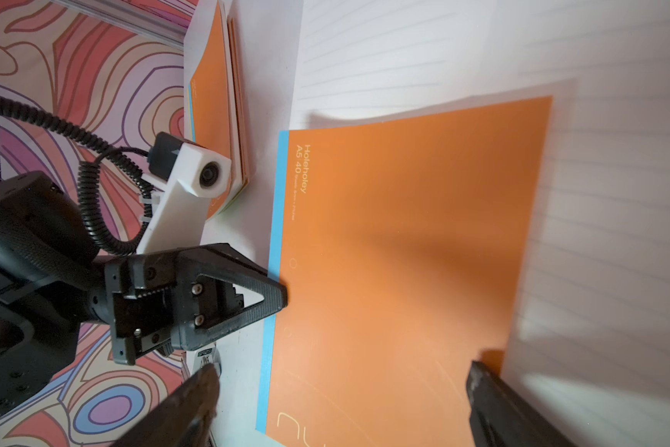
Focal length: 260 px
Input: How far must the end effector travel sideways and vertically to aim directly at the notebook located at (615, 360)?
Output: 0.075 m right / 0.025 m up
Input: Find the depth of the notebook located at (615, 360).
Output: roughly 0.073 m
